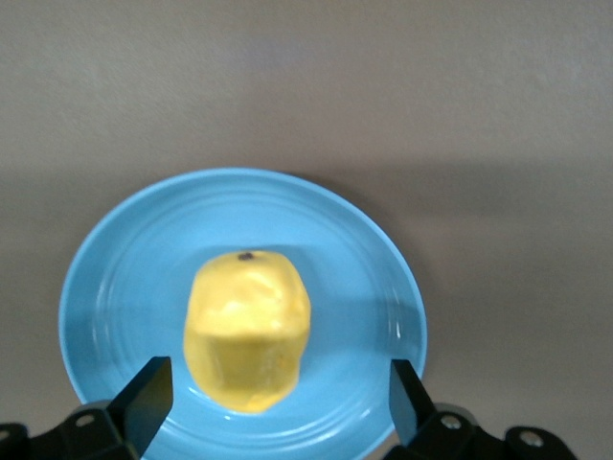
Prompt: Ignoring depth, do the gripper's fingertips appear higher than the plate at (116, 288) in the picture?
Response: nope

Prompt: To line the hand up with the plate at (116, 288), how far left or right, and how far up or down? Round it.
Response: left: 10 centimetres / up: 2 centimetres

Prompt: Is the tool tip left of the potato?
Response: nope

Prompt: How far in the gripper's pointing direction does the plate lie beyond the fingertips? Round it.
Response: 5 centimetres

